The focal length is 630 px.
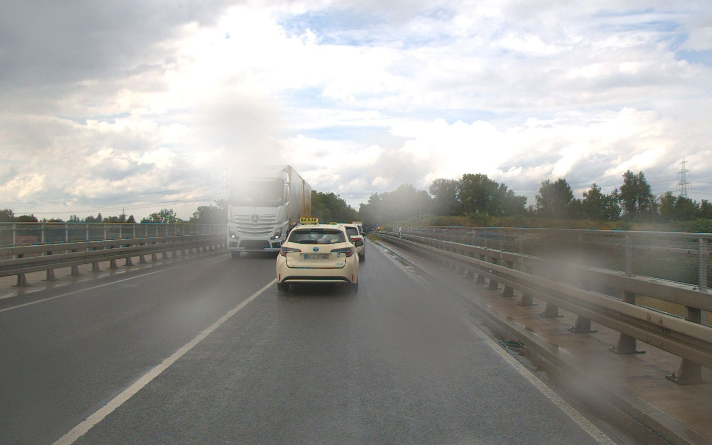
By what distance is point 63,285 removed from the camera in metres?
14.0

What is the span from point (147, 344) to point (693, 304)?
6.01 metres

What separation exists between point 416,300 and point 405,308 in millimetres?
1455

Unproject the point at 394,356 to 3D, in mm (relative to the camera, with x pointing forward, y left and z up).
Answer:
(7276, -440, -1468)

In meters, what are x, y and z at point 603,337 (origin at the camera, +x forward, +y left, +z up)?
(7.79, -3.05, -1.36)

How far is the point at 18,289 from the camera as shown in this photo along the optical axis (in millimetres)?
13347

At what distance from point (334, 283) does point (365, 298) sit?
2.56 ft

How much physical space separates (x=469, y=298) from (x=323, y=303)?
9.27 feet

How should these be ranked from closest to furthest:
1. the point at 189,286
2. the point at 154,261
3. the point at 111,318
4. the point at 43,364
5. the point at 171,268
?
the point at 43,364
the point at 111,318
the point at 189,286
the point at 171,268
the point at 154,261

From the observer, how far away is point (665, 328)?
5780mm

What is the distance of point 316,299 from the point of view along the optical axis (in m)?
12.8

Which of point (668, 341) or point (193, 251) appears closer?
point (668, 341)

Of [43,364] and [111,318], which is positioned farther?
[111,318]

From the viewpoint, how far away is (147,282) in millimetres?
15535

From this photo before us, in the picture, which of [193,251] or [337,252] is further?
[193,251]

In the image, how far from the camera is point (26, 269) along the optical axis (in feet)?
43.5

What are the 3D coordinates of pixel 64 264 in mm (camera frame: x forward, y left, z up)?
(14844, 6767, -944)

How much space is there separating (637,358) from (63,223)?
21.0 metres

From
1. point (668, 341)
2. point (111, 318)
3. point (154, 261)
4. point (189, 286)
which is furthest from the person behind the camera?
point (154, 261)

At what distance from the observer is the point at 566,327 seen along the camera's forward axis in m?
8.58

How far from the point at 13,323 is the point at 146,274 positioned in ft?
28.4

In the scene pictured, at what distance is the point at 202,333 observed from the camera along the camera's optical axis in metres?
8.58

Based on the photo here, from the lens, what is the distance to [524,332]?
8436mm
